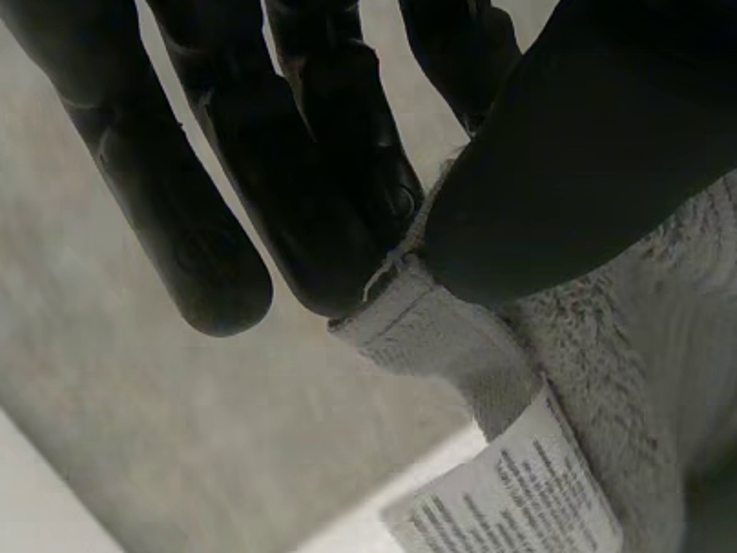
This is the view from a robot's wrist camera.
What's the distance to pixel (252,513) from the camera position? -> 672 millimetres.
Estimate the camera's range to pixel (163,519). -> 669 millimetres.
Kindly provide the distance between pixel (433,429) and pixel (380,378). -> 72 millimetres.
